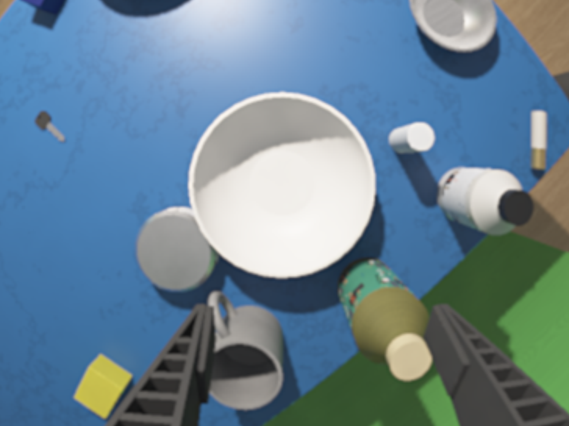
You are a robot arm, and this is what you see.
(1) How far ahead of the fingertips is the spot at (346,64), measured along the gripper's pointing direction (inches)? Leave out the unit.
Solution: 13.1
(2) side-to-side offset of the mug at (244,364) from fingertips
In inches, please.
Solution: 1.6 left
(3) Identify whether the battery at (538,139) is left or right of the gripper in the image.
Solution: right
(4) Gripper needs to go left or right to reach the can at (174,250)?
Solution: left
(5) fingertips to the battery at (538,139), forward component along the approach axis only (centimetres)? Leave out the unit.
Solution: 28.6
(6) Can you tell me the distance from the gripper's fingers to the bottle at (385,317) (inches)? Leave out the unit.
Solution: 7.4
